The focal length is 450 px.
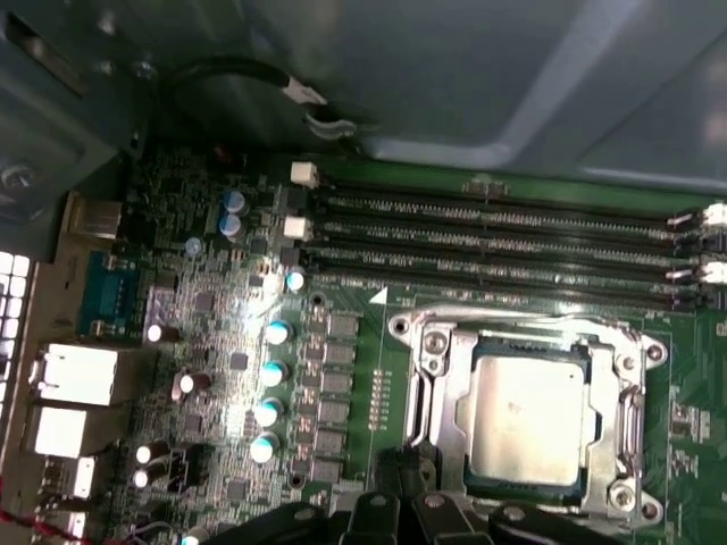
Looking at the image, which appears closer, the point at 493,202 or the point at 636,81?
the point at 636,81

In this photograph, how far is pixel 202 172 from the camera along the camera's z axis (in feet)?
0.584

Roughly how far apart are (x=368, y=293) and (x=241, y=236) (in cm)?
5.3

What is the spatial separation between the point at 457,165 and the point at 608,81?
0.068 m

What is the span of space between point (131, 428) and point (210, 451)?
1.22 inches

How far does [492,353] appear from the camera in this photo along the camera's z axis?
0.528 feet

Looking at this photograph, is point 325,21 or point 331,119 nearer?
point 325,21

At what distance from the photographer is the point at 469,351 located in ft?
0.527

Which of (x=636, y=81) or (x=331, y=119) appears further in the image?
(x=331, y=119)

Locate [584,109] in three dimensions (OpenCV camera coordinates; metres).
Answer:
(0.064, -0.049, 0.128)

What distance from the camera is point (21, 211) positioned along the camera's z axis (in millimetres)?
122

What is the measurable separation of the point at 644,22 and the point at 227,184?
0.141m

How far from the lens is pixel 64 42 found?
3.99 inches

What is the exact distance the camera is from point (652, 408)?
164 mm

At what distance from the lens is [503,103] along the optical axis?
0.440ft

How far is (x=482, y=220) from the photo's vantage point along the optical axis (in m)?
0.172

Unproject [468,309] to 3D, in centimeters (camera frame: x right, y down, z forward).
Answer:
(4.0, 1.1, 16.8)
